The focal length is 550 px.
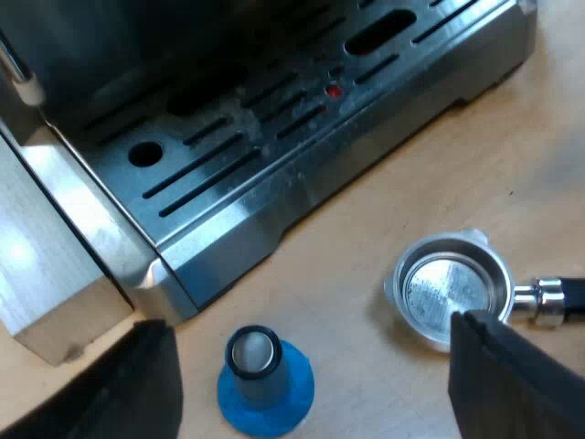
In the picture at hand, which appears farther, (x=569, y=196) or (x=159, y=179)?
(x=569, y=196)

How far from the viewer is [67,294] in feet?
0.896

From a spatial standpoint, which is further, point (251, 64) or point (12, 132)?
point (251, 64)

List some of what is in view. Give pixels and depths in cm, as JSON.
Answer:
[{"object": "metal holder", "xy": [450, 291], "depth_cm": 30.0}, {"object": "blue tamper", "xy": [265, 384], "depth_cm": 24.0}]

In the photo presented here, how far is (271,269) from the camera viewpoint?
33.4 centimetres

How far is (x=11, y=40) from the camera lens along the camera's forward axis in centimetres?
27.4

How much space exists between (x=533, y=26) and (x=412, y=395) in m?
0.257

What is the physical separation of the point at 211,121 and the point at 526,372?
26.3 cm

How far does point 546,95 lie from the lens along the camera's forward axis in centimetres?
39.6

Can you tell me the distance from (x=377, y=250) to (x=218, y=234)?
104mm

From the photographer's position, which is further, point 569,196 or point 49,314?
point 569,196

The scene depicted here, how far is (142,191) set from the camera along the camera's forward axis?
0.296 meters

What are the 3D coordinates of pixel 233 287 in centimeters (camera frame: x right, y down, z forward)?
(-4.0, 3.2, 32.9)

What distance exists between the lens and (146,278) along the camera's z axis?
0.275 meters

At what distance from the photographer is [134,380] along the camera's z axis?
9.5 cm

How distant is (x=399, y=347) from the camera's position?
308 mm

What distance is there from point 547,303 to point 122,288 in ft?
0.741

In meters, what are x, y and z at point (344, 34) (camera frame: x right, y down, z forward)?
(0.028, -0.126, 0.353)
